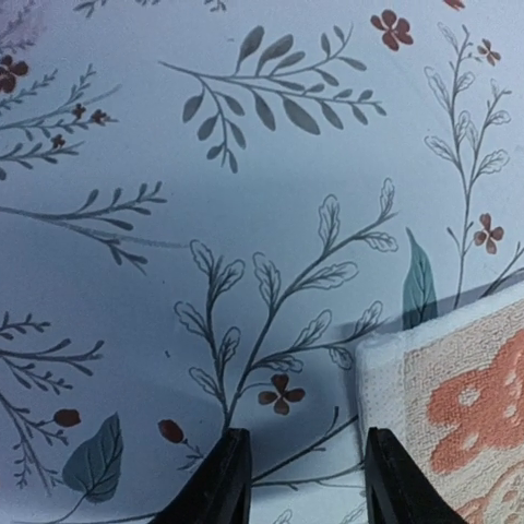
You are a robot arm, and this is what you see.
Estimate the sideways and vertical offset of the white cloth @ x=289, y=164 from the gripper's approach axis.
Go 0.2 inches left and 2.6 inches up.

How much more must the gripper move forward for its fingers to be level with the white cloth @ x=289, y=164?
Something like 1.6 inches.

